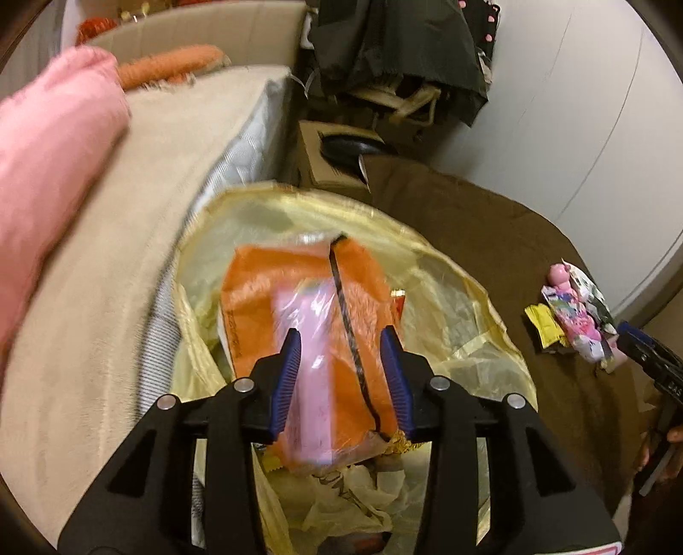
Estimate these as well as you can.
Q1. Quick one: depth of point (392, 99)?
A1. Along the camera's viewing axis, point (392, 99) is 32.6 inches out.

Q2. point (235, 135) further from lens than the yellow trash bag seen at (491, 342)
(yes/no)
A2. Yes

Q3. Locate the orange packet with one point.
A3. (256, 299)

